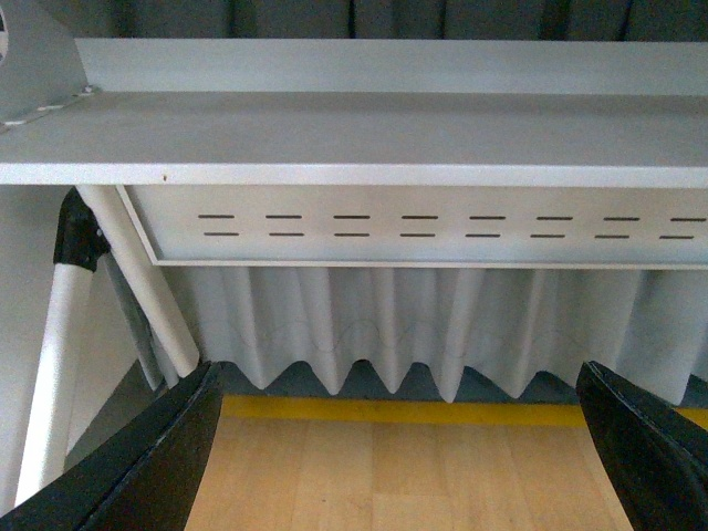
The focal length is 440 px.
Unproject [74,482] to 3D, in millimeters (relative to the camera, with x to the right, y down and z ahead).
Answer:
(-42, 32, 65)

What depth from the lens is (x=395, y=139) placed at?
1.334ft

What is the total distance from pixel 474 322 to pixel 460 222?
0.27m

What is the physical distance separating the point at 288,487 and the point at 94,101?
0.59m

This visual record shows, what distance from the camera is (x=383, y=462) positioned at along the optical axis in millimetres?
722

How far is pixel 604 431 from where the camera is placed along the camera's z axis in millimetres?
89

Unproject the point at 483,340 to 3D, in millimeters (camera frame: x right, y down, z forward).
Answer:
(230, 120, 779)

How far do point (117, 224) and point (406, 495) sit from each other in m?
0.56

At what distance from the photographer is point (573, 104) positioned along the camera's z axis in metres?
0.50

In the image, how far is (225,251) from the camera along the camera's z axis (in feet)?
1.91

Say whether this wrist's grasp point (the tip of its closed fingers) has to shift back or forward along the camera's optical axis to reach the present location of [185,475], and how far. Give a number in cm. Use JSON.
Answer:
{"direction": "back", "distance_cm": 1.9}

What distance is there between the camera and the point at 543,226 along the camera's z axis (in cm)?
54.2

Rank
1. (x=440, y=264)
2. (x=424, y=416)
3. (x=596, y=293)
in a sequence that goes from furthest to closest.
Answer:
(x=424, y=416)
(x=596, y=293)
(x=440, y=264)

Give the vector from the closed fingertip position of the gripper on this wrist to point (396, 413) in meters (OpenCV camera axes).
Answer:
(0.070, 0.238, 0.709)

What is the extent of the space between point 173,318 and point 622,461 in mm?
619

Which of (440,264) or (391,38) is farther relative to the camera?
(440,264)

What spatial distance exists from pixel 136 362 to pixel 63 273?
27.9 centimetres

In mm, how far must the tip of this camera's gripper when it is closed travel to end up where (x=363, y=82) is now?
477

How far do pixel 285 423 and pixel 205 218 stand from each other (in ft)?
1.39

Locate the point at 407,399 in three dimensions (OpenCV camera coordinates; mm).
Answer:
(101, 240, 828)

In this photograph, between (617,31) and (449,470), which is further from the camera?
(449,470)

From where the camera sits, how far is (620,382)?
0.09 meters

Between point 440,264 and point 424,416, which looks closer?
point 440,264

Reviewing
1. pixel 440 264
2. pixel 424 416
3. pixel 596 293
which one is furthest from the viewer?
pixel 424 416

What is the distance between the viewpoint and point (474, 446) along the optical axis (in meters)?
0.75

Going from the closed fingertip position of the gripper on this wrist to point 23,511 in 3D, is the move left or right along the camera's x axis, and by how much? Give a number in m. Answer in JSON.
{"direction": "left", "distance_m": 0.054}

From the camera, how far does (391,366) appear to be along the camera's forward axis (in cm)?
75.5
